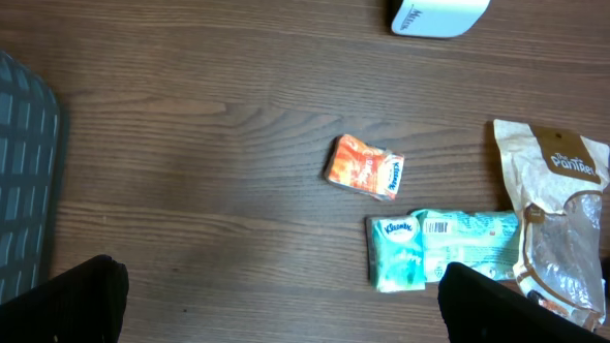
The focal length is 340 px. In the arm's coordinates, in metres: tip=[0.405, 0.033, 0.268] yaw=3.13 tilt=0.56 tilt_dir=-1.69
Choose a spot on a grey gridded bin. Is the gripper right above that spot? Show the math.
Grey gridded bin: pixel (2, 100)
Going straight down, the gripper lands at: (262, 214)
Offset right in the picture ≈ -0.190 m
Offset up in the picture ≈ 0.087 m
Picture right, in the arm's axes = (cos(yaw), sin(yaw)) = (cos(3.13), sin(3.13)) = (-1.000, 0.012)
Picture up, in the arm's axes = (-sin(yaw), cos(yaw)) = (-0.012, -1.000)
Move = offset right × picture right + offset up × picture up = -0.190 × (-1.000, 0.012) + 0.087 × (-0.012, -1.000) = (0.189, -0.089) m
Goal = tip + move = (0.405, 0.033) + (0.189, -0.089) = (0.594, -0.056) m
Distance to move = √(0.189² + (-0.089)²) = 0.209 m
Lined up (within 0.02 m)? 0.209 ≥ 0.02, so no
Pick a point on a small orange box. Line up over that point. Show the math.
Small orange box: pixel (365, 168)
Going straight down, the gripper lands at: (262, 214)
Offset right in the picture ≈ 0.105 m
Offset up in the picture ≈ 0.049 m
Picture right, in the arm's axes = (cos(yaw), sin(yaw)) = (cos(3.13), sin(3.13)) = (-1.000, 0.012)
Picture up, in the arm's axes = (-sin(yaw), cos(yaw)) = (-0.012, -1.000)
Move = offset right × picture right + offset up × picture up = 0.105 × (-1.000, 0.012) + 0.049 × (-0.012, -1.000) = (-0.106, -0.048) m
Goal = tip + move = (0.405, 0.033) + (-0.106, -0.048) = (0.299, -0.015) m
Distance to move = √((-0.106)² + (-0.048)²) = 0.116 m
Lined up before the move (within 0.02 m)? 0.116 ≥ 0.02, so no
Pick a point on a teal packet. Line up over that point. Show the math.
Teal packet: pixel (393, 232)
Going straight down, the gripper lands at: (262, 214)
Offset right in the picture ≈ 0.135 m
Offset up in the picture ≈ -0.016 m
Picture right, in the arm's axes = (cos(yaw), sin(yaw)) = (cos(3.13), sin(3.13)) = (-1.000, 0.012)
Picture up, in the arm's axes = (-sin(yaw), cos(yaw)) = (-0.012, -1.000)
Move = offset right × picture right + offset up × picture up = 0.135 × (-1.000, 0.012) + (-0.016) × (-0.012, -1.000) = (-0.135, 0.018) m
Goal = tip + move = (0.405, 0.033) + (-0.135, 0.018) = (0.270, 0.051) m
Distance to move = √((-0.135)² + 0.018²) = 0.136 m
Lined up before the move (within 0.02 m)? 0.136 ≥ 0.02, so no
